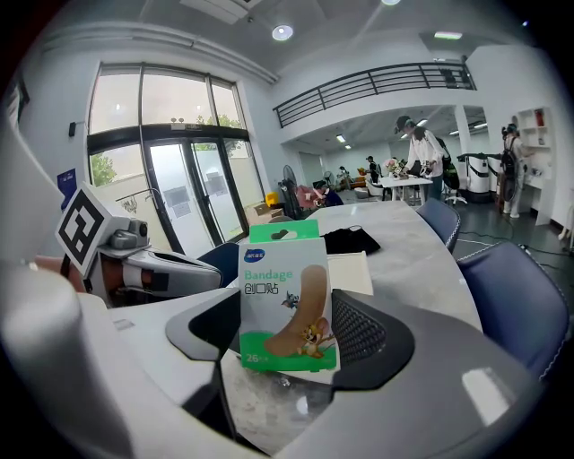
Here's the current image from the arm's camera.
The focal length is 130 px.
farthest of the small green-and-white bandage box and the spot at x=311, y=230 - the spot at x=311, y=230
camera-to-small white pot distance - not in frame
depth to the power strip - not found
